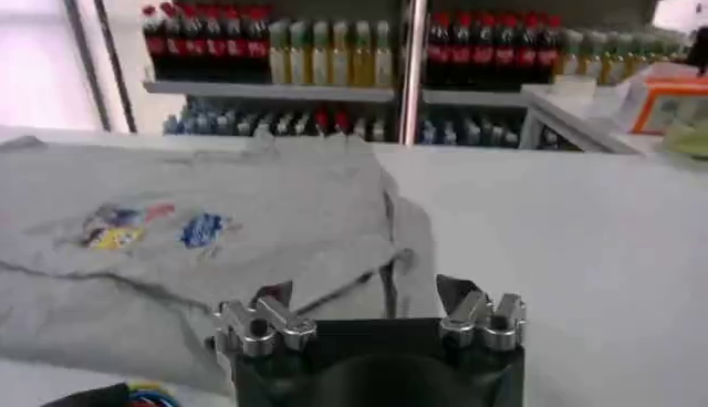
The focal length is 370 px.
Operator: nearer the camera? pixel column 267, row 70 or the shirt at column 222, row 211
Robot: shirt at column 222, row 211
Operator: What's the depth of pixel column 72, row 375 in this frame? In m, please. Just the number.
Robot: 0.217
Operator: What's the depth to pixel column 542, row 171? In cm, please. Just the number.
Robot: 50.7
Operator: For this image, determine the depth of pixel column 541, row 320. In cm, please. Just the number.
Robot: 26.5
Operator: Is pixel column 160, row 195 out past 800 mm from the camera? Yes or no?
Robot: No
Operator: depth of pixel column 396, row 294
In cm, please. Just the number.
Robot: 28.5
